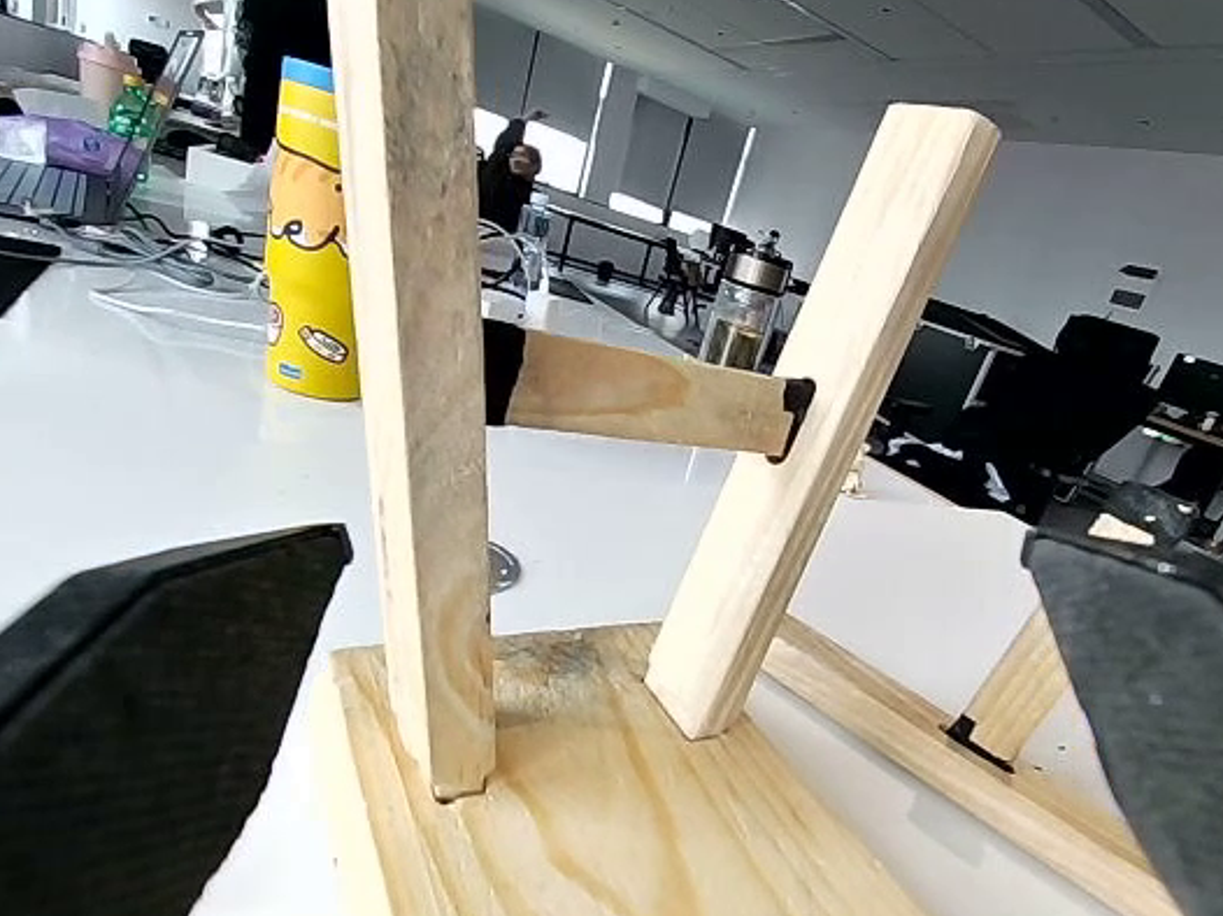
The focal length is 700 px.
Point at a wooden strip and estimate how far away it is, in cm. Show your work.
Pixel: (907, 205)
Endpoints: (679, 726), (950, 111)
Size in the image = sqrt((950 - 679)^2 + (726 - 111)^2) = 672 px
True size ≈ 21.1 cm
Depth = focal length * true size / size in the image = 700 * 21.1 / 672 = 22.0 cm
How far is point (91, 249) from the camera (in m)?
0.692
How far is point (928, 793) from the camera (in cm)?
28.7
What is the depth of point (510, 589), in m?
0.343
